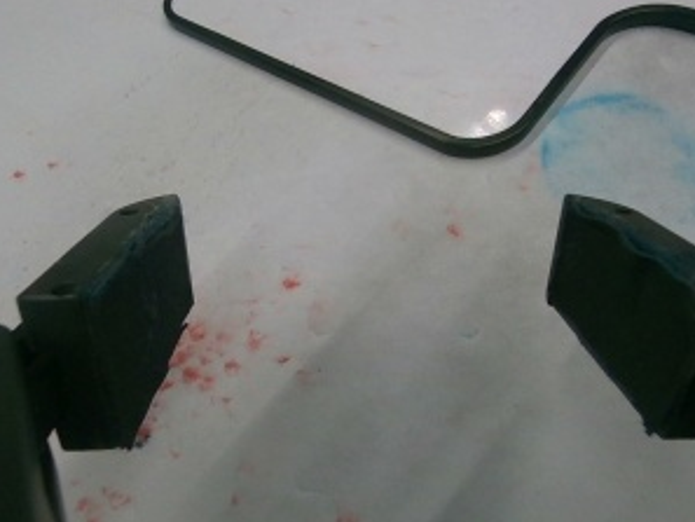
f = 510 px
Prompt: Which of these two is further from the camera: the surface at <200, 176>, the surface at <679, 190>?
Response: the surface at <200, 176>

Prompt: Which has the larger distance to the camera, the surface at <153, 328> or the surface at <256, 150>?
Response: the surface at <256, 150>

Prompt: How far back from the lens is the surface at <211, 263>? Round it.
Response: 14 cm

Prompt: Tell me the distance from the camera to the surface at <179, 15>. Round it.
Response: 20 cm

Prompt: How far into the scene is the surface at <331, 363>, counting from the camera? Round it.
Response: 12 cm

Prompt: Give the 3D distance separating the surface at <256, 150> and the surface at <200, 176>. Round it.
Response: 2 cm

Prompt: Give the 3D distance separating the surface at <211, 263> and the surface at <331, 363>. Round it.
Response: 5 cm

